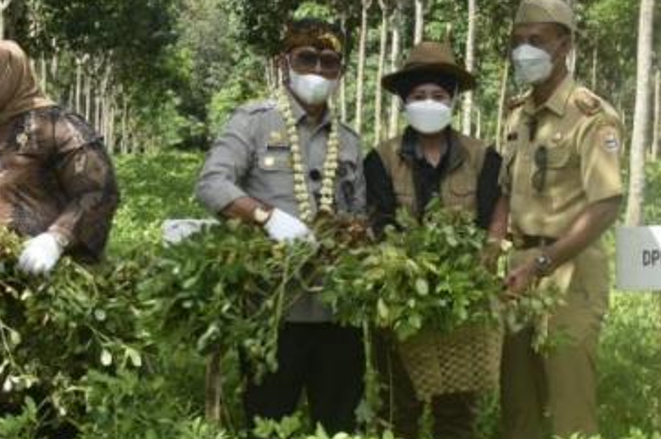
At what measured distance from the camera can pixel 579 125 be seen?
15.2 feet

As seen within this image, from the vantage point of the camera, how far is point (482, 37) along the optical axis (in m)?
27.3

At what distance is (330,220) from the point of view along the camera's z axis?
4.13m

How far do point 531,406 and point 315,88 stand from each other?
156 centimetres

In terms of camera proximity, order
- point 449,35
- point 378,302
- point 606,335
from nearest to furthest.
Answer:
point 378,302
point 606,335
point 449,35

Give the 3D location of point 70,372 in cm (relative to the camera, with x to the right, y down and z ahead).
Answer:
(-85, 50, 402)

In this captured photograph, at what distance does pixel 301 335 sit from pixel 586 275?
3.92 ft

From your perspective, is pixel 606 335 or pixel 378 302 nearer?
pixel 378 302

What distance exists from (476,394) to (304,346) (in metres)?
0.68

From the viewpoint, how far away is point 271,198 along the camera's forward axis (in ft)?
14.6

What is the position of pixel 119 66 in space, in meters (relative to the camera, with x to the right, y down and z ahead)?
(-7.09, -5.15, 41.66)

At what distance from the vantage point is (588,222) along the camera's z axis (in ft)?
14.7

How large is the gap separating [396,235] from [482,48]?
26.0 meters

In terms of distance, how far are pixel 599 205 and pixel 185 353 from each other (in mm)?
1627

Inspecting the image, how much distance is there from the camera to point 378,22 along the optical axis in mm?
30132

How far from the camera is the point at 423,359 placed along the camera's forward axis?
4225 mm

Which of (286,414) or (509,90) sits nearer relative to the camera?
(286,414)

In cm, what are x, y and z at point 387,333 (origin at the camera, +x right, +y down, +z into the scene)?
(20, 40, 431)

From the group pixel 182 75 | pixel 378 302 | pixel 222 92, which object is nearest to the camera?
pixel 378 302

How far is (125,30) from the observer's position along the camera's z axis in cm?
3121

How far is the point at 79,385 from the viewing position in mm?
3993

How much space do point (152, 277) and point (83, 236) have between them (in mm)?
310
